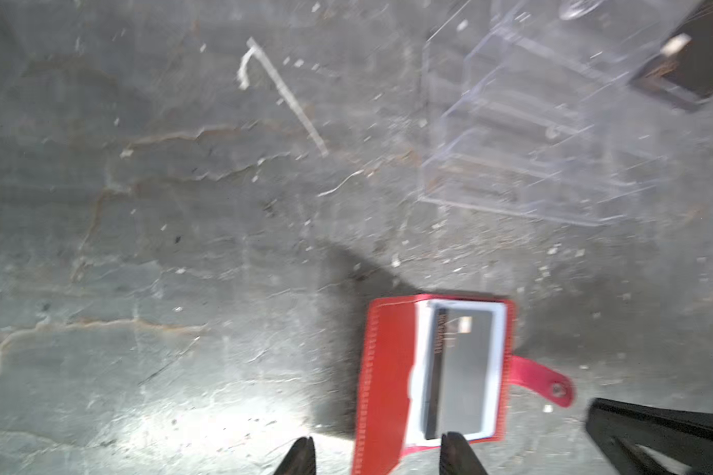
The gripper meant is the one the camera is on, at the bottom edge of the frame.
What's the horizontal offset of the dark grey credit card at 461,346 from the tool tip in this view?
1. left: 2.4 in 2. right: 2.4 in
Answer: 2
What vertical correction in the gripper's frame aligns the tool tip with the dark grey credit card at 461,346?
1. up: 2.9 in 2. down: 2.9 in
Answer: 2
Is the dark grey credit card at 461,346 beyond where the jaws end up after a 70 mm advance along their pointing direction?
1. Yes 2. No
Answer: 1
